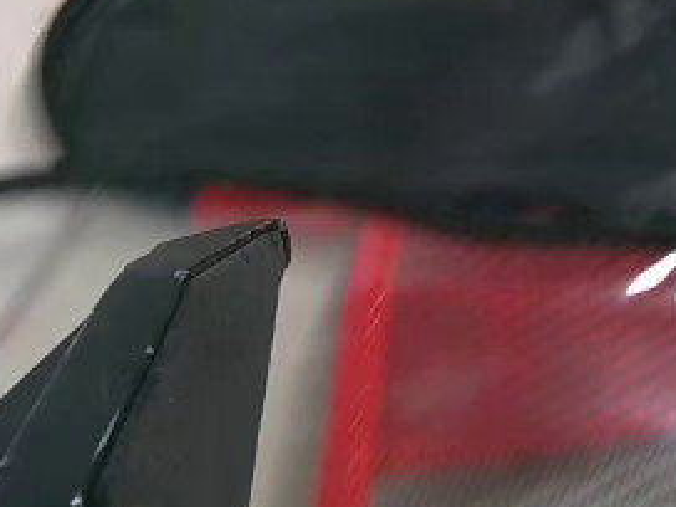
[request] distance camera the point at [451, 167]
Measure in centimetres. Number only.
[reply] 29.4
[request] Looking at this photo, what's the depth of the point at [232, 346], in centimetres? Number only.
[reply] 9.0
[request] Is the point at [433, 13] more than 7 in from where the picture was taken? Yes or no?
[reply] yes
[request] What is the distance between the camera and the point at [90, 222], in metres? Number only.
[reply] 0.309
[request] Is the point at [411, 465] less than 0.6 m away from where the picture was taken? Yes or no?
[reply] yes
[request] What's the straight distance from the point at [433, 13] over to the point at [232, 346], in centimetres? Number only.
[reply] 28.0
